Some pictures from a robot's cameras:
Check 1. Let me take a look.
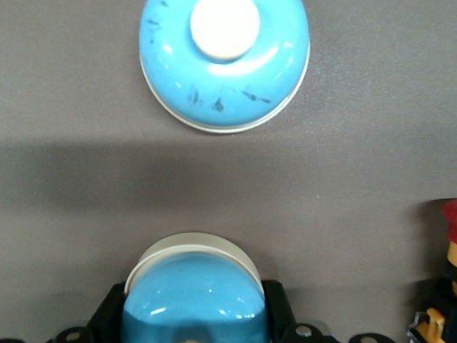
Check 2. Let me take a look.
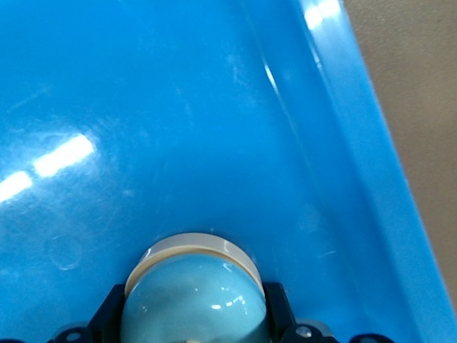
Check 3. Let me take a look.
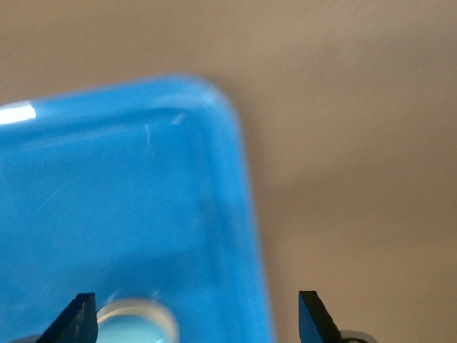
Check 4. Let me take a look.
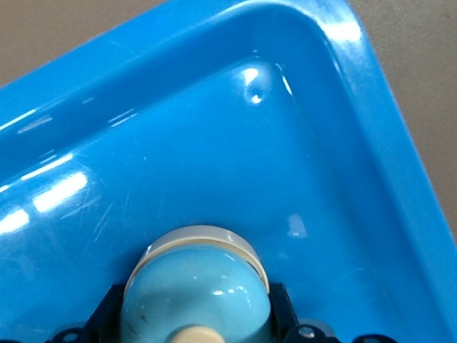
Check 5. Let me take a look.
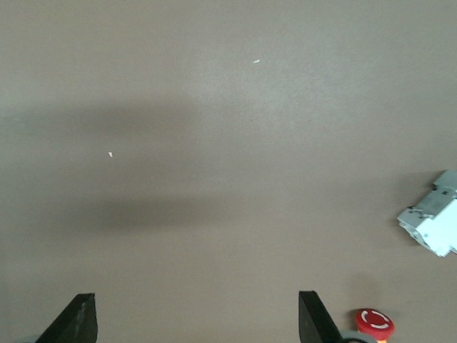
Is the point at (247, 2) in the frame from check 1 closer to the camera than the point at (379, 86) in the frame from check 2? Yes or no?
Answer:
yes
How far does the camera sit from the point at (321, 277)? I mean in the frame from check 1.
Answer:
15.1 cm
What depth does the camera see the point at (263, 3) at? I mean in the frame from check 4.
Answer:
11.1 cm
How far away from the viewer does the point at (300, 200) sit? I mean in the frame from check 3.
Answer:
24.3 cm
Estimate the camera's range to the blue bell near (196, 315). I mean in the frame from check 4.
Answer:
11.4 cm
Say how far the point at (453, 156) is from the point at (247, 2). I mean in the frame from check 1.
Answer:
10.9 cm
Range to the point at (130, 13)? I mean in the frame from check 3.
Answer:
20.5 cm
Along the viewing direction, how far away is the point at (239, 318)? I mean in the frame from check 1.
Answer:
12.2 cm
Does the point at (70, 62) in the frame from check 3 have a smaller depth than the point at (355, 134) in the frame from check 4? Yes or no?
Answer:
no
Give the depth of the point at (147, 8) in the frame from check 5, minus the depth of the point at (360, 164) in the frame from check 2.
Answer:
19.6 cm
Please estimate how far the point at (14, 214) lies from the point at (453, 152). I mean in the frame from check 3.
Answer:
30.5 cm
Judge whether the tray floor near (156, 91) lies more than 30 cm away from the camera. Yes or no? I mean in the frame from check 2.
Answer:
no
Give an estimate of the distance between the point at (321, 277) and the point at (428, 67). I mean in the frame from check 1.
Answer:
9.8 cm
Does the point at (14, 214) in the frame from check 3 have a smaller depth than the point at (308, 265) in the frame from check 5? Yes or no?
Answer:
yes
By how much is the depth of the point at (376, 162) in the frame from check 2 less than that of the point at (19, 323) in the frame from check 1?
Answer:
3.7 cm
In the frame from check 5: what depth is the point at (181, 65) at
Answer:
32.3 cm
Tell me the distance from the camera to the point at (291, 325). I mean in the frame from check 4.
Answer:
12.0 cm
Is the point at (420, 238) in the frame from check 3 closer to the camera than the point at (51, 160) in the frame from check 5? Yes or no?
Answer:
yes
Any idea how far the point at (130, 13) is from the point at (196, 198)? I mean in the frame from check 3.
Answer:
12.2 cm
